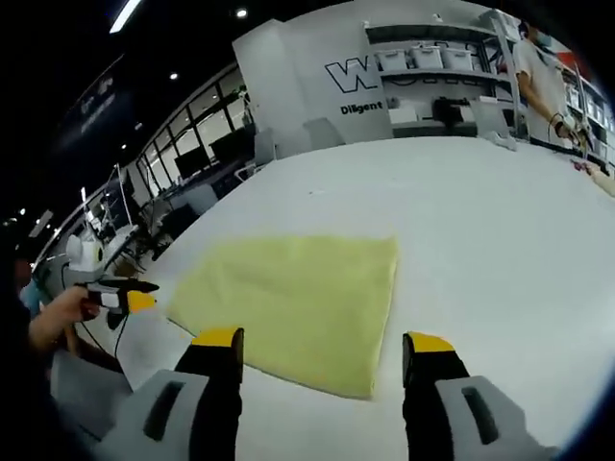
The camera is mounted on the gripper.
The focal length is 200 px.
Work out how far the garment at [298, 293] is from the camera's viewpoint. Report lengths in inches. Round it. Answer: 10 in, roughly.
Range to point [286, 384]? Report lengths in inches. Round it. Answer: The camera is 6 in from point [286, 384].
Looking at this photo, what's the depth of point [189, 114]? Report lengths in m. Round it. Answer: About 3.01 m.
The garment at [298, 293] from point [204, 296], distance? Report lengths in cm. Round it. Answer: Close to 18 cm.
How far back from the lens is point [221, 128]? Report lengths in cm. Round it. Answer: It's 310 cm away.
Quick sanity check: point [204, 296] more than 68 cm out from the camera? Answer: no
